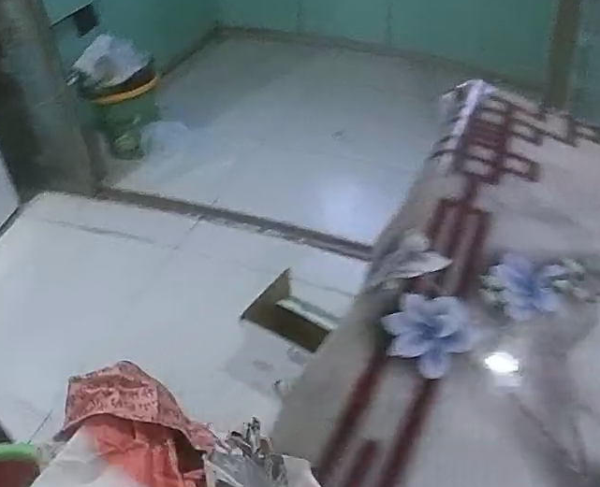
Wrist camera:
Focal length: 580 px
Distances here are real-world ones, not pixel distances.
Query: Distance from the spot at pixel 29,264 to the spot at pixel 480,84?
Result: around 1.34 meters
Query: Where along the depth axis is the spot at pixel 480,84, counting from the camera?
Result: around 0.62 meters
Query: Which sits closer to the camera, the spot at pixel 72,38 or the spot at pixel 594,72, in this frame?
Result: the spot at pixel 594,72
